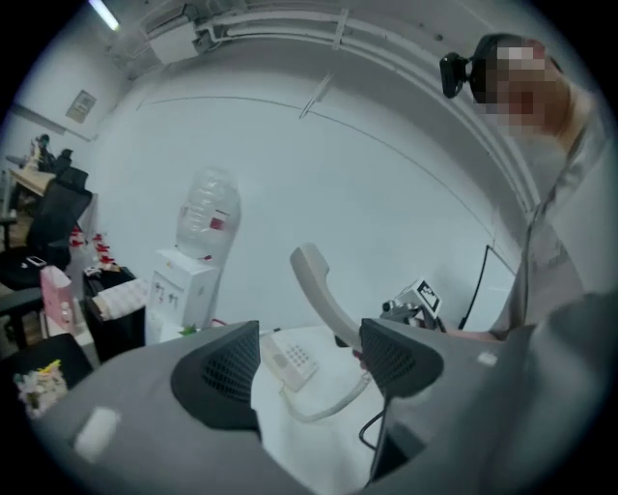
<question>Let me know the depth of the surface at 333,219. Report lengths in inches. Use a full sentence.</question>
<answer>The surface at 333,219 appears at a camera distance of 35.9 in.</answer>
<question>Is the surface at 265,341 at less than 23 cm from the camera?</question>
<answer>no</answer>
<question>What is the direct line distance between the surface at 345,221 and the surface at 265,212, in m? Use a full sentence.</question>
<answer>The distance separating the surface at 345,221 and the surface at 265,212 is roughly 0.513 m.</answer>
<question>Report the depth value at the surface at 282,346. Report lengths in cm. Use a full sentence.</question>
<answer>From the lens, the surface at 282,346 is about 44.0 cm away.</answer>
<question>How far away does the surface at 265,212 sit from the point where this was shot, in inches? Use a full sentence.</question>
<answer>In this image, the depth of the surface at 265,212 is roughly 34.6 in.</answer>
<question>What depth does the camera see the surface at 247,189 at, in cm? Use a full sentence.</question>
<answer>Relative to the camera, the surface at 247,189 sits at a depth of 86.8 cm.</answer>
